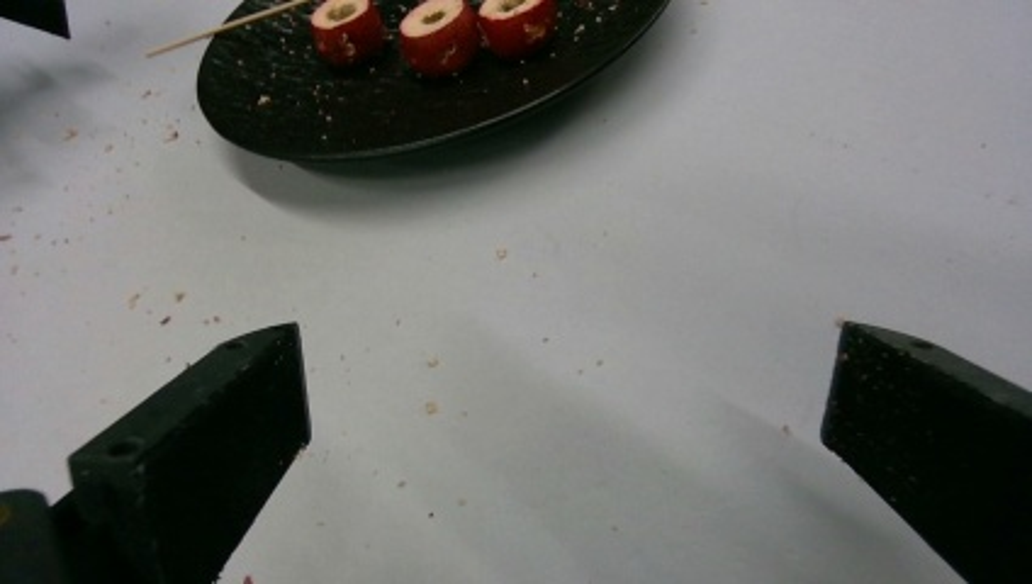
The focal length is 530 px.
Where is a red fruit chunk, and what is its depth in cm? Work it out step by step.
Pixel: (439, 30)
Endpoints: (402, 38), (478, 38)
Size in pixels = 478 - 402 = 76 px
Physical size ~ 2.8 cm
Distance = focal length * physical size / size in pixels = 530 * 2.8 / 76 = 19.5 cm
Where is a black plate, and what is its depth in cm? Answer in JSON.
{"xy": [303, 113], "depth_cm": 20.2}
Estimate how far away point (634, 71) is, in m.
0.199
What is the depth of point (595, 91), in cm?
19.7
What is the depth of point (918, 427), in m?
0.071
